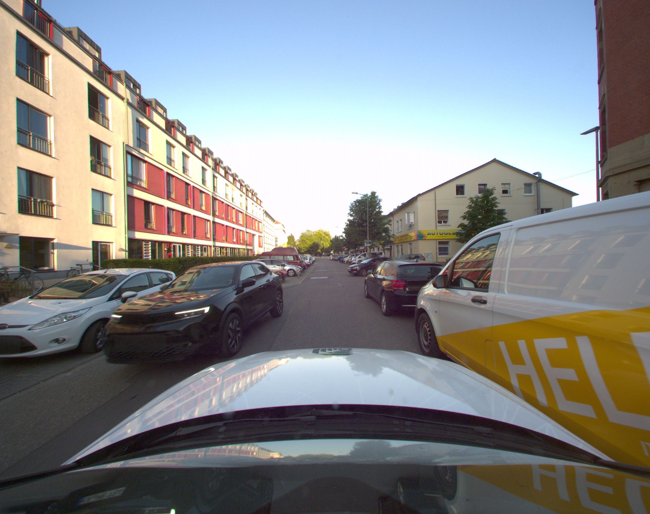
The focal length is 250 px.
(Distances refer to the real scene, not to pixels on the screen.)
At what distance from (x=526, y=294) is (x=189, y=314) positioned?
3985 millimetres

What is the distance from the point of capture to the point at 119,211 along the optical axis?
18972 mm

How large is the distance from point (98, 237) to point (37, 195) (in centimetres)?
401

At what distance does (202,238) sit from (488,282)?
3432 centimetres

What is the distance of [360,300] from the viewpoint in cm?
846

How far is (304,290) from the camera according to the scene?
11469mm

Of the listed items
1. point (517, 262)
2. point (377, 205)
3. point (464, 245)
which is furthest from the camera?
point (377, 205)

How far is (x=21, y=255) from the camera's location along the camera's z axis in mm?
12872

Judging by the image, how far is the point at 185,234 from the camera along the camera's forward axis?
1106 inches

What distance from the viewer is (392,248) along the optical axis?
38.3m

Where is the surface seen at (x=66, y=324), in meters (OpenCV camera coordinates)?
(-4.34, 1.11, 4.19)

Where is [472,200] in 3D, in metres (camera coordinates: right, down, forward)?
(14.43, -5.41, 23.75)

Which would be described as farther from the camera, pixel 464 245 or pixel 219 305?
pixel 219 305

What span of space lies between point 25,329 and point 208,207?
32545mm

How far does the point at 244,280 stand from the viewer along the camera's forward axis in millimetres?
4854

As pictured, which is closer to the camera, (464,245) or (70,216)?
(464,245)

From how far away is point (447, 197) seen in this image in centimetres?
2745

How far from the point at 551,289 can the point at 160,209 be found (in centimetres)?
2871

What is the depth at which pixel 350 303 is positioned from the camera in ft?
25.9

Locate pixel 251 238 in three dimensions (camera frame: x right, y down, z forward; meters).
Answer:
(-15.88, -3.81, 52.84)

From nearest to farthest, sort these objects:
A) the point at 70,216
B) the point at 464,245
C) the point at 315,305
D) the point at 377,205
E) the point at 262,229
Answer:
the point at 464,245, the point at 315,305, the point at 70,216, the point at 377,205, the point at 262,229

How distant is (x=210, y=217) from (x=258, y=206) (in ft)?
84.2

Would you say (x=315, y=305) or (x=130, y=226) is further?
(x=130, y=226)
